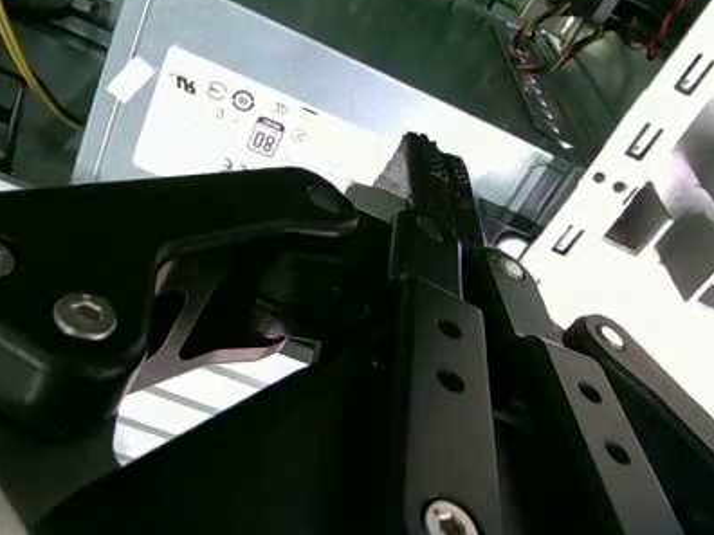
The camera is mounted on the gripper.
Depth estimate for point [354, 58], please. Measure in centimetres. 20.2 centimetres from the camera.
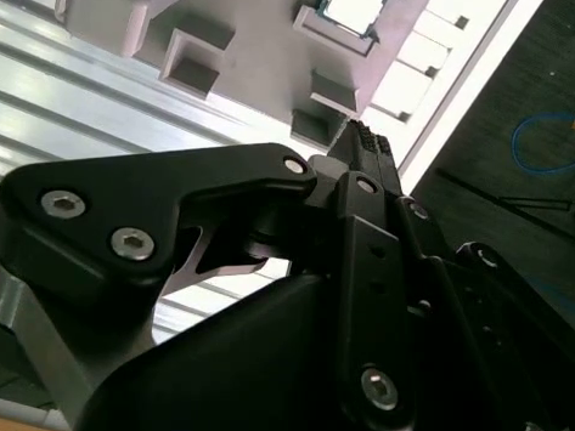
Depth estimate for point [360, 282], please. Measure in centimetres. 8.4 centimetres from the camera.
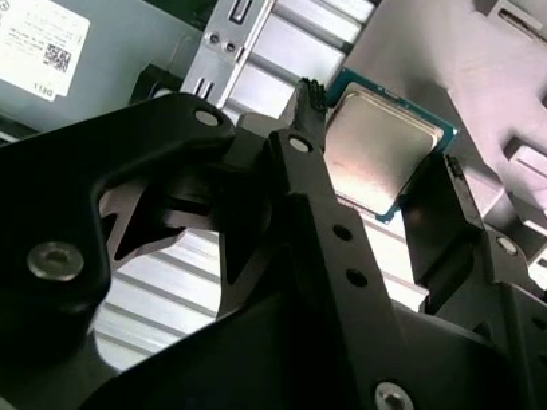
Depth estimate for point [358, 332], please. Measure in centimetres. 7.1 centimetres from the camera.
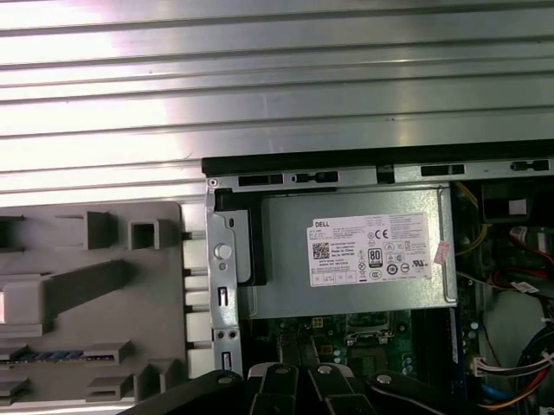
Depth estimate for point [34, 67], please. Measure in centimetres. 38.1 centimetres from the camera.
